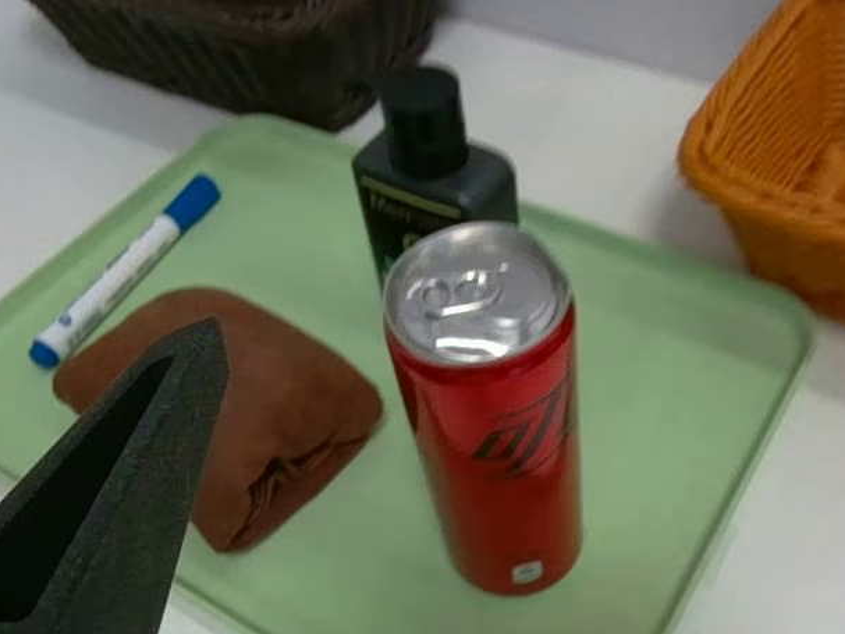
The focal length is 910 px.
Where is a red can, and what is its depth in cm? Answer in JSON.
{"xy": [479, 307], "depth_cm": 25.6}
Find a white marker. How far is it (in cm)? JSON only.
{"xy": [59, 332], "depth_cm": 44.9}
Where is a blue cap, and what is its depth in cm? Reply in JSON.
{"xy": [195, 199], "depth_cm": 50.9}
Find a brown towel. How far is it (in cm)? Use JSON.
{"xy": [299, 411], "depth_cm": 37.0}
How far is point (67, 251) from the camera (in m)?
0.496
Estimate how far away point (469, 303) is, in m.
0.258
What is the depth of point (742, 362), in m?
0.426
